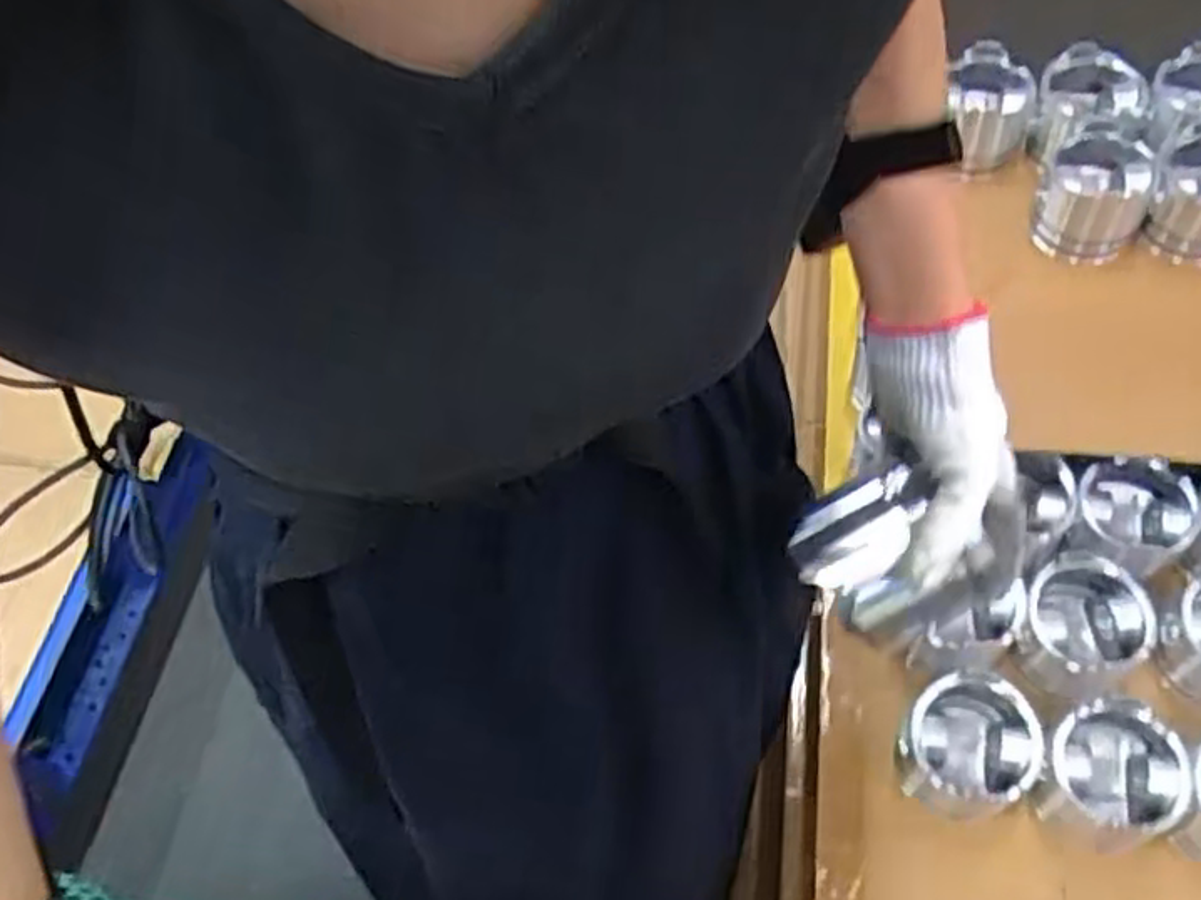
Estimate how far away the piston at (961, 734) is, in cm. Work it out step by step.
Edges: (896, 743), (1045, 743)
Actual size ≈ 11.1 cm
Size in the image = 1045 - 896 = 149 px
Focal length ≈ 1030 px
Distance from the camera = focal length · actual size / size in the image = 1030 · 11.1 / 149 = 76.7 cm
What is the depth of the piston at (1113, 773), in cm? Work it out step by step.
Edges: (1034, 793), (1193, 793)
Actual size ≈ 11.7 cm
Size in the image = 1193 - 1034 = 159 px
Distance from the camera = focal length · actual size / size in the image = 1030 · 11.7 / 159 = 75.8 cm
